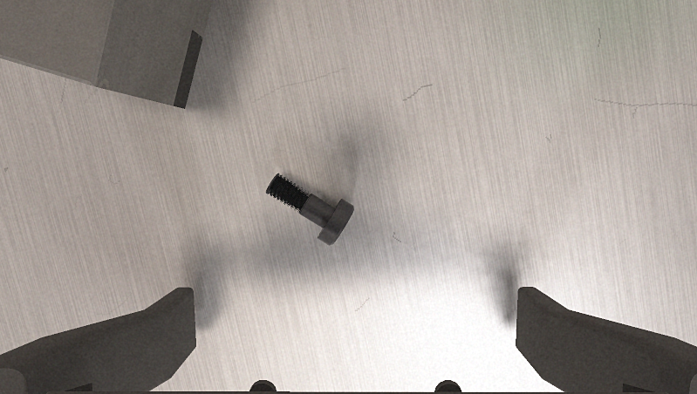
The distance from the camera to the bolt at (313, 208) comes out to 0.128 m.
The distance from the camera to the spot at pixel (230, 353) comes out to 0.146 m.
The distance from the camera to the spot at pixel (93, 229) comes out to 0.142 m.
